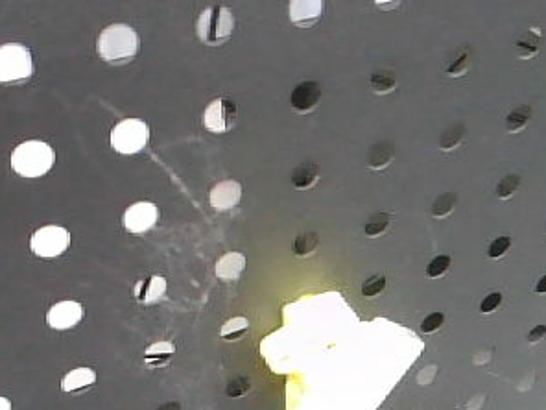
more distant of the spot at (120,351) / the spot at (522,261) = The spot at (522,261)
the spot at (166,259) depth = 172 millimeters
the spot at (336,23) camera range = 164 millimeters
which nearer the spot at (246,148) vs the spot at (423,248) = The spot at (246,148)
camera range to the spot at (356,241) = 191 millimeters
